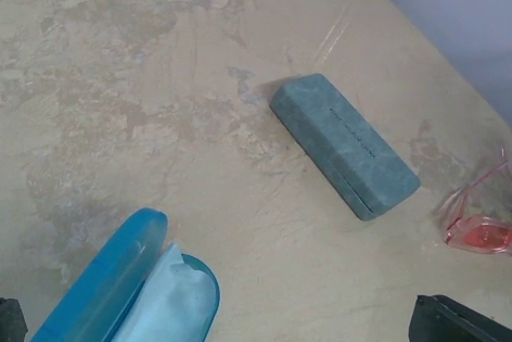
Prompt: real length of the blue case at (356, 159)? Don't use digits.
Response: Six inches

